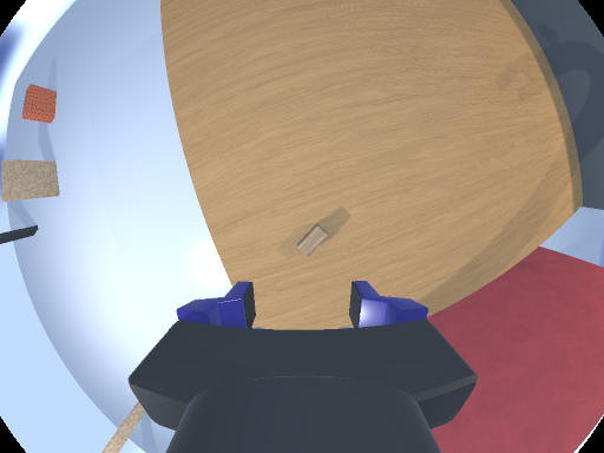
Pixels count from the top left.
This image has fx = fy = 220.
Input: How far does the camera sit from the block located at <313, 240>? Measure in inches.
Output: ~13.9 inches.
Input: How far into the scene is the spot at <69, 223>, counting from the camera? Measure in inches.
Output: ~46.5 inches.
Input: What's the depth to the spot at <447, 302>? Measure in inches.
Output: ~15.7 inches.
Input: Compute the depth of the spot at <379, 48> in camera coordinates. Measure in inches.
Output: ~12.7 inches.
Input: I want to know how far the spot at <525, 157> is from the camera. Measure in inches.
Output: ~13.4 inches.
